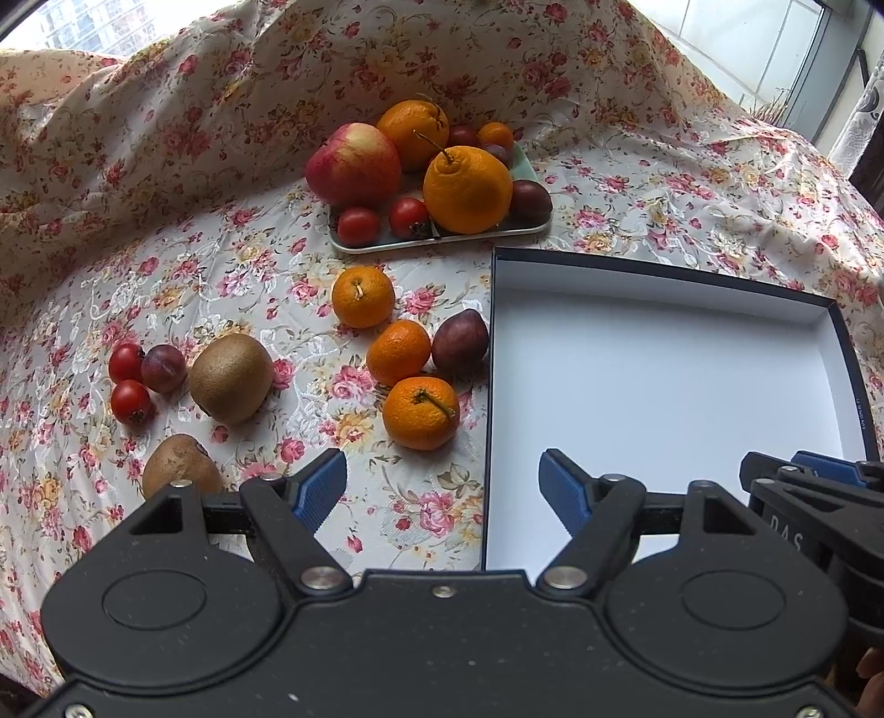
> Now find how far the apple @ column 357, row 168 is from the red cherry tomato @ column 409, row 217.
5.6 cm
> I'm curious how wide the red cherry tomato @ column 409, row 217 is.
3.1 cm
